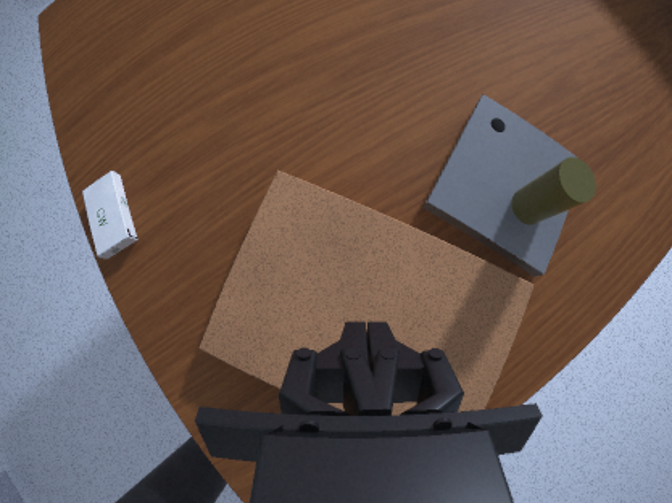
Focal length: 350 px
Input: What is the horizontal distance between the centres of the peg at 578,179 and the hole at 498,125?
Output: 68 mm
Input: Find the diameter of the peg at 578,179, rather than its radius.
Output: 28 mm
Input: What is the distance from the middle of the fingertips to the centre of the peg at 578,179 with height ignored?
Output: 153 mm
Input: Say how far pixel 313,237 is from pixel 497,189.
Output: 137 mm
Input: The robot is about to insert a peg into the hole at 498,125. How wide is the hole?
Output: 13 mm
